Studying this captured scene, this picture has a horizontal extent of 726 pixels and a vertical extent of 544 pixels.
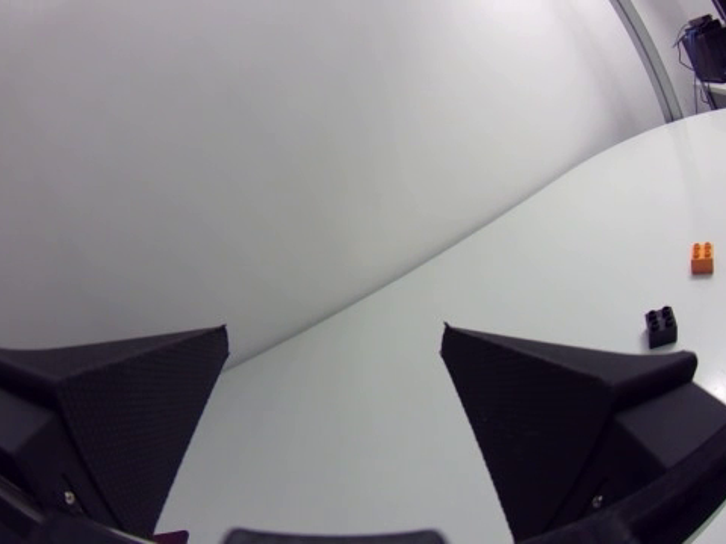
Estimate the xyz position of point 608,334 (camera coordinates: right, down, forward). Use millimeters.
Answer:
(259, 70, 289)

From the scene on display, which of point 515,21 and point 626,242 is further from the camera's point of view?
point 515,21

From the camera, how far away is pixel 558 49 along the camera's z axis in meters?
0.770

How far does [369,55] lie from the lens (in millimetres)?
697

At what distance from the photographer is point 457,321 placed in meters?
0.503

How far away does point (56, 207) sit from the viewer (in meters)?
0.631

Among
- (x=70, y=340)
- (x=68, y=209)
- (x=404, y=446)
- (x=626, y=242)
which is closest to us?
(x=404, y=446)

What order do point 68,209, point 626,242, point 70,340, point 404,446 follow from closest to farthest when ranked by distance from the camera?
1. point 404,446
2. point 626,242
3. point 68,209
4. point 70,340

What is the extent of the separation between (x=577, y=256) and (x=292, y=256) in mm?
585

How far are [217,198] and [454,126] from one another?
59.3 cm

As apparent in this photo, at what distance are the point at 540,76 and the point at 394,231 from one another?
64.5 cm

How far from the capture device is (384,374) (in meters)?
0.474

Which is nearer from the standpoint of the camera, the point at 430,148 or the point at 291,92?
the point at 291,92

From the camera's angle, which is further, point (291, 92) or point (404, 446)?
point (291, 92)

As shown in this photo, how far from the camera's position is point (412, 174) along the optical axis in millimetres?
777

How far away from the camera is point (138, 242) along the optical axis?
27.58 inches

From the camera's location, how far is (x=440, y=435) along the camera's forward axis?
31.1 centimetres

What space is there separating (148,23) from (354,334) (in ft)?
2.987

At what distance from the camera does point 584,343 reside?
0.303 metres

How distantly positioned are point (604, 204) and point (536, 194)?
0.953 feet

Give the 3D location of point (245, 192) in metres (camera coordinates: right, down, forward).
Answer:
(-0.261, -0.176, 0.723)

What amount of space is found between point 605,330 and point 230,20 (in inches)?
36.77

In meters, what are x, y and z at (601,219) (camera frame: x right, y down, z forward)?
(0.426, -0.082, 0.498)
